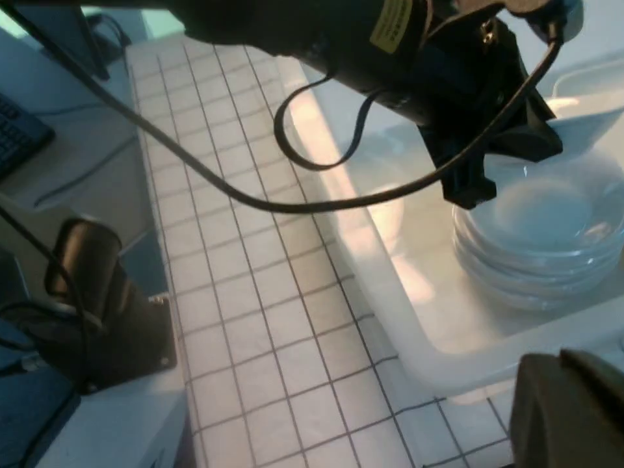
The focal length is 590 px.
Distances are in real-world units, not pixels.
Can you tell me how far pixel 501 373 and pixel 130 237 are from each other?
60.9cm

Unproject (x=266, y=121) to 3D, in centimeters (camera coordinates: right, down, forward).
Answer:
(-5.4, -13.7, 72.1)

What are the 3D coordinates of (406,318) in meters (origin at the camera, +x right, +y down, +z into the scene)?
(0.061, 0.055, 0.377)

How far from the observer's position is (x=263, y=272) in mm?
587

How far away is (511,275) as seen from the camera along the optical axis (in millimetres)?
445

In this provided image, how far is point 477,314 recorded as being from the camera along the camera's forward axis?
0.511m

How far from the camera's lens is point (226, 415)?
50.6cm

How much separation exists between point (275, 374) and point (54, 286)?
19.3cm

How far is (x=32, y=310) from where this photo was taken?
44.2 centimetres

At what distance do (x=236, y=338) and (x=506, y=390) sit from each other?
242 millimetres

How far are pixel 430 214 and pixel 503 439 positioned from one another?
0.748 ft

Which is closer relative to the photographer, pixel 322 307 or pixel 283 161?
pixel 322 307

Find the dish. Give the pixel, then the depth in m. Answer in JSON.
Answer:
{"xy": [589, 111], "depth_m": 0.349}

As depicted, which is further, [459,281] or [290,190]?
[290,190]

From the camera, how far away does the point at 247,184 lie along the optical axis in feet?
2.180

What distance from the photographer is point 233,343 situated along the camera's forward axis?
547mm

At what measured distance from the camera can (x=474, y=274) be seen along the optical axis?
480mm

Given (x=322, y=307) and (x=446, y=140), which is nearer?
(x=446, y=140)
